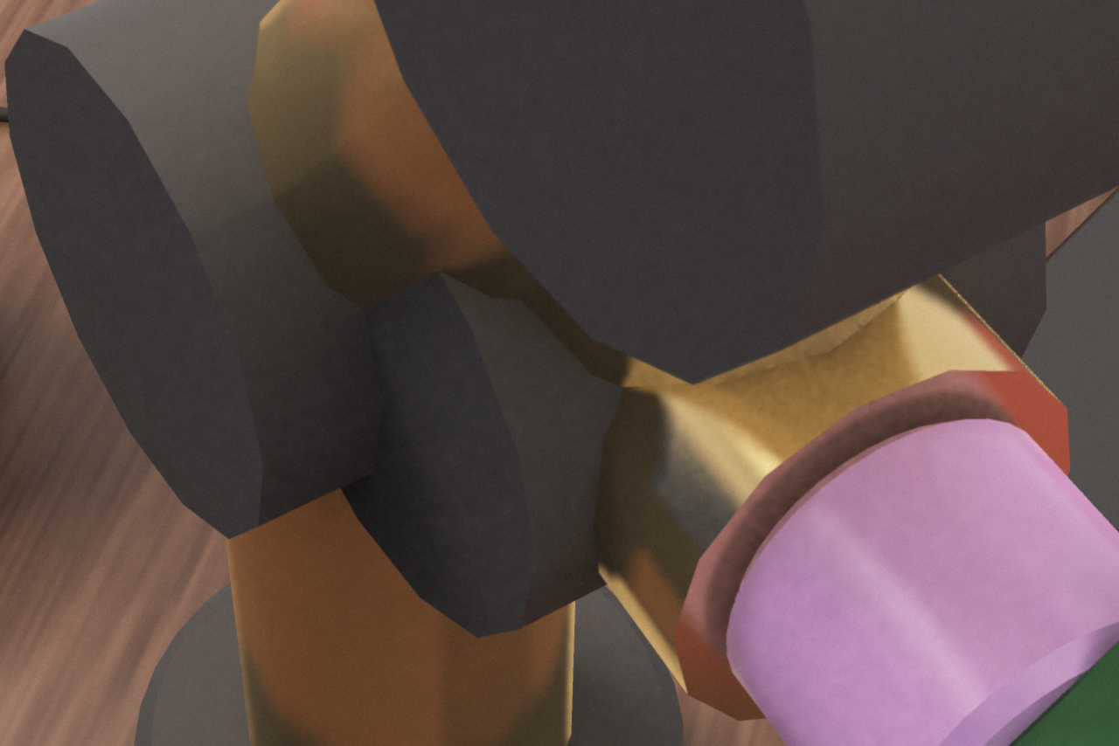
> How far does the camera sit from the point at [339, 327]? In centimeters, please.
39.7 centimeters
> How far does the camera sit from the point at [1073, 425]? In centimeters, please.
65.5 centimeters
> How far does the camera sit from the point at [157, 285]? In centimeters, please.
41.1 centimeters
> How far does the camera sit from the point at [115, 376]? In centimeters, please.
45.6 centimeters
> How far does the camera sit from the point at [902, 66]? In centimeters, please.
22.4 centimeters
